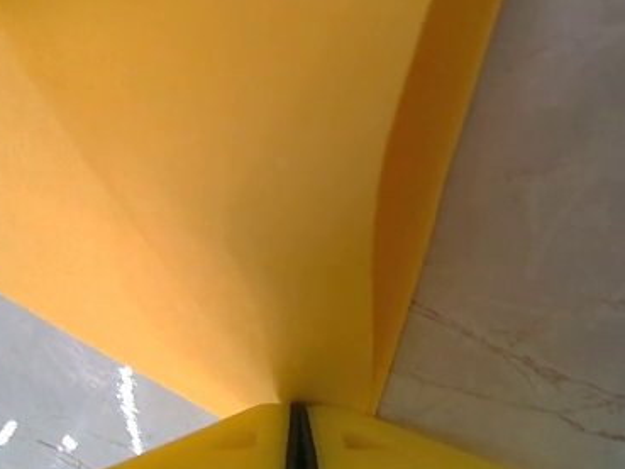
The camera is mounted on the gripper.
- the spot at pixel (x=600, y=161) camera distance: 0.054 meters
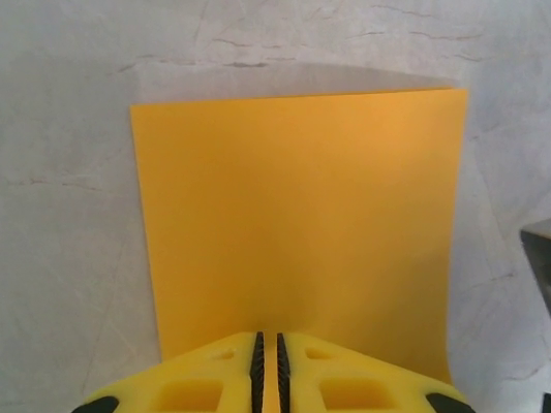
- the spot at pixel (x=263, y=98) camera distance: 0.094 meters
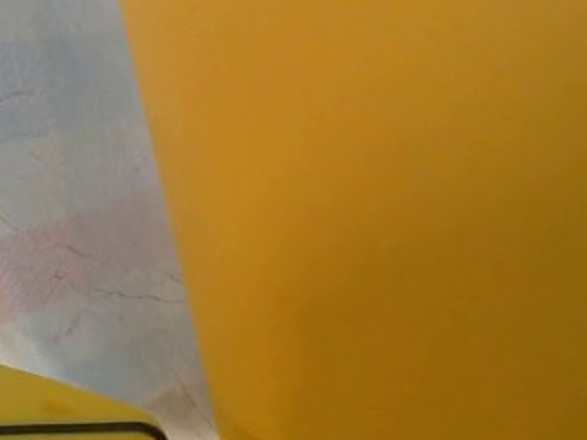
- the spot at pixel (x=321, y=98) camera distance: 0.066 meters
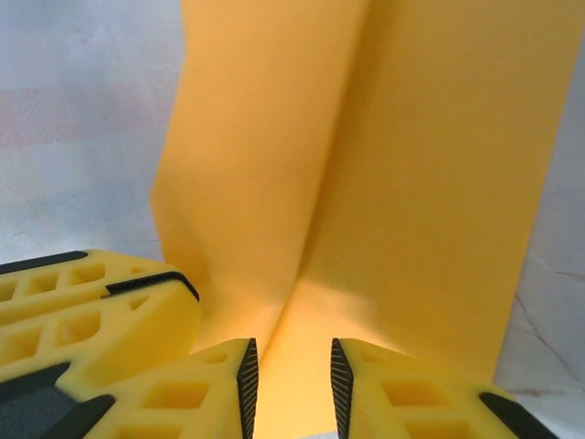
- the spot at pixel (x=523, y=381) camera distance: 0.081 meters
